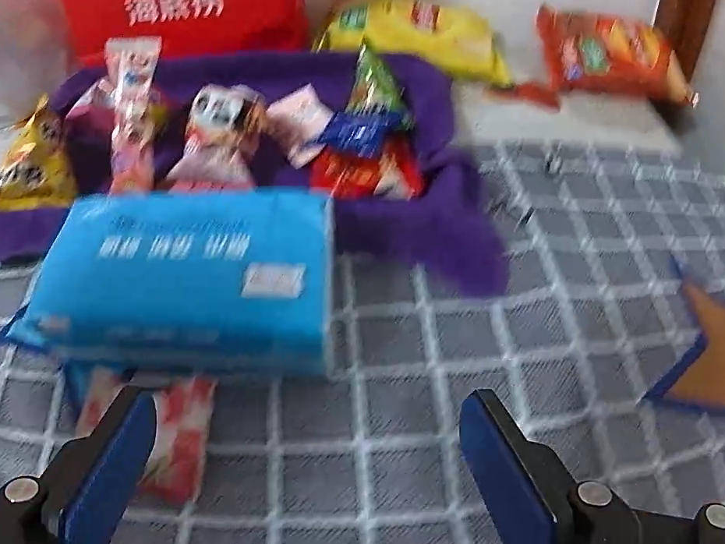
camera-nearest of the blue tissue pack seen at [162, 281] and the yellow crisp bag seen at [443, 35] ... blue tissue pack
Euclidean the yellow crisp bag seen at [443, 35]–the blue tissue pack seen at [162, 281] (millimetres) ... 362
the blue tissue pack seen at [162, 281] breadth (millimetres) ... 94
